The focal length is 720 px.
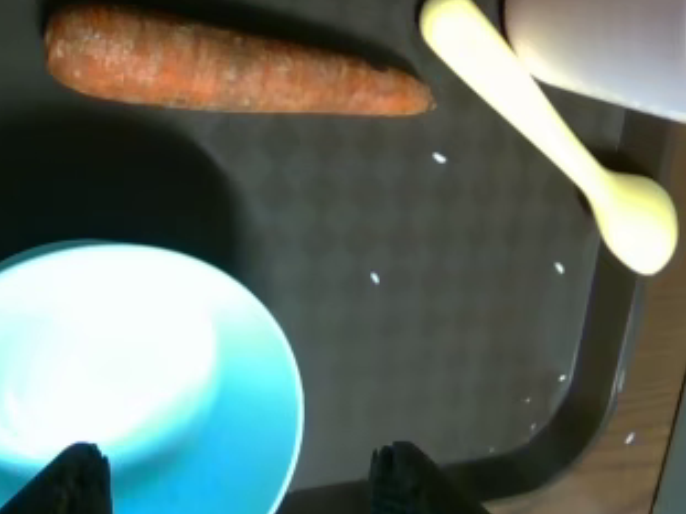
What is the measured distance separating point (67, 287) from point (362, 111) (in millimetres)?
110

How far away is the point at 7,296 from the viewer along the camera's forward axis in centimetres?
20.4

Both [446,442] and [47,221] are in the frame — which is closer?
[47,221]

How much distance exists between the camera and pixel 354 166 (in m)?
0.255

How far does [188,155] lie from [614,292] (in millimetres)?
199

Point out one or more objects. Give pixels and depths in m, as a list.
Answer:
- pale blue bowl (87,411): 0.230 m
- orange carrot (230,65): 0.198 m
- yellow spoon (561,126): 0.282 m

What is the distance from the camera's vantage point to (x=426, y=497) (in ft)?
0.257

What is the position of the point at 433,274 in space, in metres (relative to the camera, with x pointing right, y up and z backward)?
(0.034, -0.006, -0.286)

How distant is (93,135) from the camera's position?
0.207 metres

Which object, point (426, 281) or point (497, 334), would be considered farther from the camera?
point (497, 334)

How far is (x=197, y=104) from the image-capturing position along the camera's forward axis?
0.201 meters

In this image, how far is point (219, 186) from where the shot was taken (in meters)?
0.233

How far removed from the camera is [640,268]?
1.032ft

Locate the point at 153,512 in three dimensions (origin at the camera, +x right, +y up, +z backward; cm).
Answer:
(-6.3, -8.4, -23.3)

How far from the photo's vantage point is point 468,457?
0.326 meters

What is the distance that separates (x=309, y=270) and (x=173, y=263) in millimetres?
79

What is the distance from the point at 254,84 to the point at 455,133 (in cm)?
9.5

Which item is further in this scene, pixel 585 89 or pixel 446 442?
pixel 446 442
